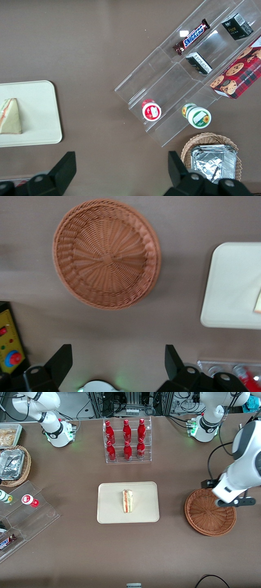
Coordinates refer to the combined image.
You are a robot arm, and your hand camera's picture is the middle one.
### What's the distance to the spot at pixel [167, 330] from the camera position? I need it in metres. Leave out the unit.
0.554

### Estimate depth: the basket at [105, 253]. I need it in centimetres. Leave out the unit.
45.3

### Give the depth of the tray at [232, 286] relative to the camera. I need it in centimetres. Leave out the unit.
47.4

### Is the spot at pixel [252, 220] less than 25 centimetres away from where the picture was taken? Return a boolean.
False

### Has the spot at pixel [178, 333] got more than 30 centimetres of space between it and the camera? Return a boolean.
True

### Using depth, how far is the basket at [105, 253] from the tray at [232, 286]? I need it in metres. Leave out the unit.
0.390

